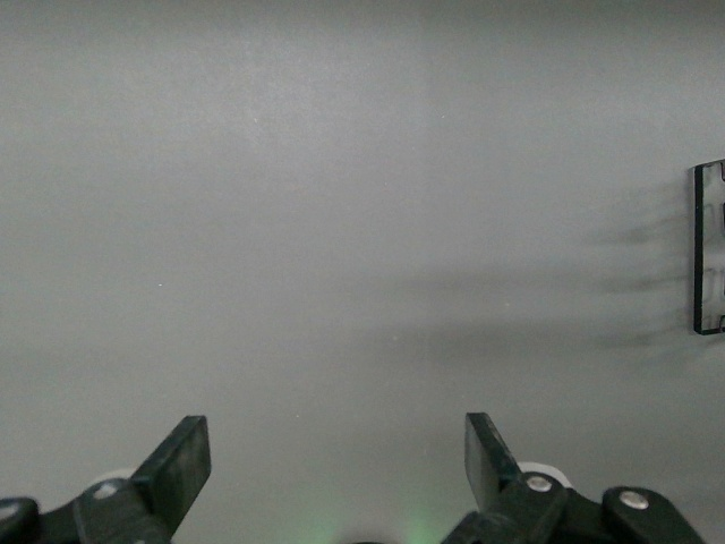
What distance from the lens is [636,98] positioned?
523 mm

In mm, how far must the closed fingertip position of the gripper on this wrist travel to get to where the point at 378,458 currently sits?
524

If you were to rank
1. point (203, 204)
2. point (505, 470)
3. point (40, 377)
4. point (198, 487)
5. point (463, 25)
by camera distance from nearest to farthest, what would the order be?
point (505, 470)
point (198, 487)
point (463, 25)
point (203, 204)
point (40, 377)

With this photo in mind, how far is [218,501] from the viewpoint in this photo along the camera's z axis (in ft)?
2.196

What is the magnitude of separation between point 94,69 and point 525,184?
54.5 centimetres

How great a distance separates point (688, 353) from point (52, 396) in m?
0.902

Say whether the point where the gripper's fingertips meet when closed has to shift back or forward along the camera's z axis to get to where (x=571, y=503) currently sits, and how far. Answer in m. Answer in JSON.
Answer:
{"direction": "back", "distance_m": 0.062}

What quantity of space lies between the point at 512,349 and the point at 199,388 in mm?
443

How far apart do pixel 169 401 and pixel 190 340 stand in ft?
0.339

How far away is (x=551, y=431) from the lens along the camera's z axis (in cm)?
62.9

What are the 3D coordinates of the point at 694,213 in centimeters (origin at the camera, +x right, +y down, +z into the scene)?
(41.9, -8.1, 55.5)

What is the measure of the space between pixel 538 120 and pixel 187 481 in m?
0.540

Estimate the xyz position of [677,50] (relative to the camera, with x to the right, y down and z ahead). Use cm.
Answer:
(36.5, -26.5, 51.0)

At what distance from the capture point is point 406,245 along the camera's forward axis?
570 millimetres

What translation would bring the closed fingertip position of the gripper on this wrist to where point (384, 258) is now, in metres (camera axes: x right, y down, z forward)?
(0.035, -0.086, 0.411)

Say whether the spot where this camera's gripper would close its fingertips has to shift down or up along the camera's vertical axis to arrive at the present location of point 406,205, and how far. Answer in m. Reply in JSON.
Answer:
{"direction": "up", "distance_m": 0.153}

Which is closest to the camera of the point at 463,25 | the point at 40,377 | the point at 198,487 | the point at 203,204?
the point at 198,487

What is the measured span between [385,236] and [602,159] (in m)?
0.284

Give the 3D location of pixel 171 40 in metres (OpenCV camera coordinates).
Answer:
(-0.231, -0.281, 0.517)

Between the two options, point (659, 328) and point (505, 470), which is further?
point (659, 328)

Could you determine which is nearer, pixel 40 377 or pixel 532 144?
pixel 532 144

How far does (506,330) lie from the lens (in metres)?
0.595

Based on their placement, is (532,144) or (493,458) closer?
(493,458)

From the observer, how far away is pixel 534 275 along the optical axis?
577 mm

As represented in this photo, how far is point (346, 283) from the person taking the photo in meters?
0.584

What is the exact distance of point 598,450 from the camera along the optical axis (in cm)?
63.5

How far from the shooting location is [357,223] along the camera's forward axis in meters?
0.564
